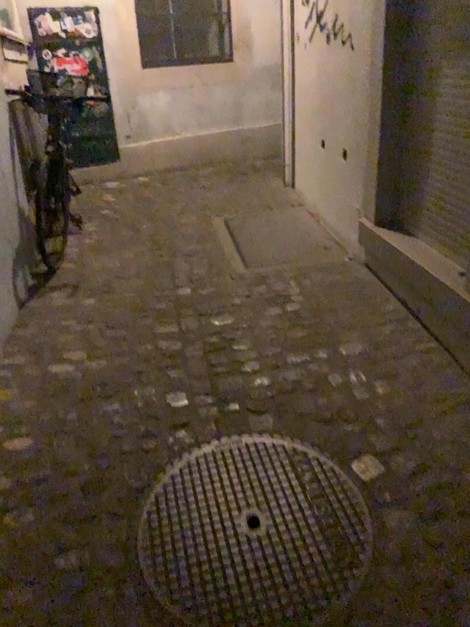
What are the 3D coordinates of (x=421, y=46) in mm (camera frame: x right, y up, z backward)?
(820, 1139, -2295)

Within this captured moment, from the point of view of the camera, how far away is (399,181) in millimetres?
2639

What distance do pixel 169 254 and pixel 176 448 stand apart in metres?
1.71

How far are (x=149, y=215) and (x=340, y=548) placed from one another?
3.06 meters

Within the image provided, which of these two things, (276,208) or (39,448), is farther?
(276,208)

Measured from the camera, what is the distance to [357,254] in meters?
3.07

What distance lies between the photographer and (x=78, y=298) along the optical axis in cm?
279

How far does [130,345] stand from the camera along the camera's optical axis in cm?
239

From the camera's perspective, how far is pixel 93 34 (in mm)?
4492

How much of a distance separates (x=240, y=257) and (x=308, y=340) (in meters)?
1.02

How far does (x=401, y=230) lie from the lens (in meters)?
2.66

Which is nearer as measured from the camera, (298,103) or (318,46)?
(318,46)

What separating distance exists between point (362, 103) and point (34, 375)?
6.85ft

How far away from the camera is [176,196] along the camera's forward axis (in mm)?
4430

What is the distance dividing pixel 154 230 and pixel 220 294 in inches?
45.1

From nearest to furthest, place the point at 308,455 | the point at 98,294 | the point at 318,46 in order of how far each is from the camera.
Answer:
the point at 308,455 → the point at 98,294 → the point at 318,46

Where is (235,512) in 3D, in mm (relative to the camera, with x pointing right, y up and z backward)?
(3, -617, -1574)

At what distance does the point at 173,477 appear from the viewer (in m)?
1.71

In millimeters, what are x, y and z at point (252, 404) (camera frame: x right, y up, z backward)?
(70, -374, -2010)

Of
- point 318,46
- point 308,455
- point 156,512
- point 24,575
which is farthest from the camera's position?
point 318,46

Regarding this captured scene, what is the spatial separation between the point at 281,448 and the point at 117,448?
0.57 metres

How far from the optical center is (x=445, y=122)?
2137mm

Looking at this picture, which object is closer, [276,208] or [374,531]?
[374,531]
